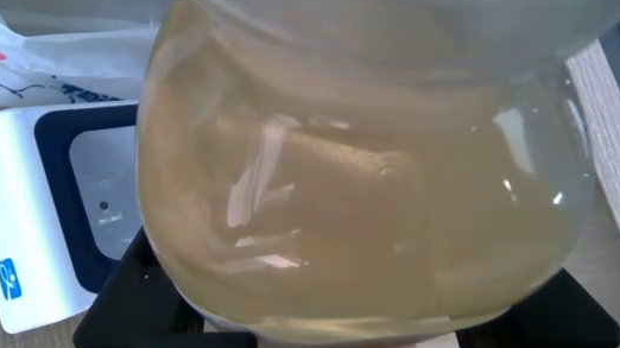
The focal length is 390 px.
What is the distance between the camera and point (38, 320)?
156mm

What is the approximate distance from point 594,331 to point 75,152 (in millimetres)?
189

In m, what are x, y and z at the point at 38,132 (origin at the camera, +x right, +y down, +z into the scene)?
(-0.120, -0.018, 0.159)

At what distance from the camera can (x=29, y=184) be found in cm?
15.5

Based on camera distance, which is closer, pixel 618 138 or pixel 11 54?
pixel 11 54

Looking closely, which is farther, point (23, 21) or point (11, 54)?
point (23, 21)

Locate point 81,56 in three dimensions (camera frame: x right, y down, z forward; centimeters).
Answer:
(-11.2, -5.8, 17.7)

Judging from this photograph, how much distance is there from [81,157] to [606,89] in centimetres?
29.5

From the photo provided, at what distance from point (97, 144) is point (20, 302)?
7.7cm

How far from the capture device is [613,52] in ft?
0.805

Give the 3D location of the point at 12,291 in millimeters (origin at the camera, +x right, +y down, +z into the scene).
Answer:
(-133, 53, 161)

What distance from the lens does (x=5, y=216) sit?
0.517 ft

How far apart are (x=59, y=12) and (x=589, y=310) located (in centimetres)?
29.9

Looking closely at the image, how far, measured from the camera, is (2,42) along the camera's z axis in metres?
0.150

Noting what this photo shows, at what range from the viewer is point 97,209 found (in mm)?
168

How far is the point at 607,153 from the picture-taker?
0.250m

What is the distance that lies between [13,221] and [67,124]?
1.90 inches

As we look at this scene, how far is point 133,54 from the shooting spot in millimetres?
199

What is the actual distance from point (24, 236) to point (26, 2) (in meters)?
0.159

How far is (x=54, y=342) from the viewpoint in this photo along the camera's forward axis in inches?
6.88
